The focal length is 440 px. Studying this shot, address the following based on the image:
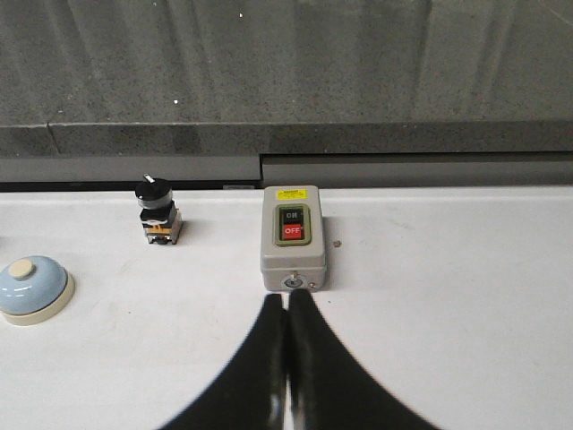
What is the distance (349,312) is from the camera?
0.395 metres

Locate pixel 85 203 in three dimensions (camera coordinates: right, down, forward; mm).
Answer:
(-230, -1, 515)

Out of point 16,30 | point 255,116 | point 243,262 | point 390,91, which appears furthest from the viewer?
point 16,30

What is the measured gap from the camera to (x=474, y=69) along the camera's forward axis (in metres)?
0.552

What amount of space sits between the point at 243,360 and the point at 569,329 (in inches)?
15.63

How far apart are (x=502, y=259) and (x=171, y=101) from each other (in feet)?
1.275

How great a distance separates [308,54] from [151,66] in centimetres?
20.9

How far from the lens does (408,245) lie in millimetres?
455

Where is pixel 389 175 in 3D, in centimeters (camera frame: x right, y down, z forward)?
(12.5, -3.5, 52.4)

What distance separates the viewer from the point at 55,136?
477 millimetres

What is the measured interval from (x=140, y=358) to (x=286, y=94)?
31.8cm

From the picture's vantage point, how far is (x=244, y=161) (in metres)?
0.516

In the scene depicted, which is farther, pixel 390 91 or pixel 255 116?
pixel 390 91

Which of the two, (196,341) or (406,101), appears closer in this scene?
(196,341)

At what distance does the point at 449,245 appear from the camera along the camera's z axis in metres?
0.454

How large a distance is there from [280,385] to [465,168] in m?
0.495

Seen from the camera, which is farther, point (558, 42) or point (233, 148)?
point (558, 42)

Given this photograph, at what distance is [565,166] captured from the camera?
50.9 centimetres

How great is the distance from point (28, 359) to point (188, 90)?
0.322 meters

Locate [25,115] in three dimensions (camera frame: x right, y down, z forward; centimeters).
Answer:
(-28.0, -9.7, 48.3)

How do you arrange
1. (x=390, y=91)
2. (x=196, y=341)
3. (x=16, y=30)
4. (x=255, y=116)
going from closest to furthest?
(x=196, y=341) < (x=255, y=116) < (x=390, y=91) < (x=16, y=30)

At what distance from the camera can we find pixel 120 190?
540 millimetres

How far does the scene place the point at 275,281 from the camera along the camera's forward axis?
0.401 metres
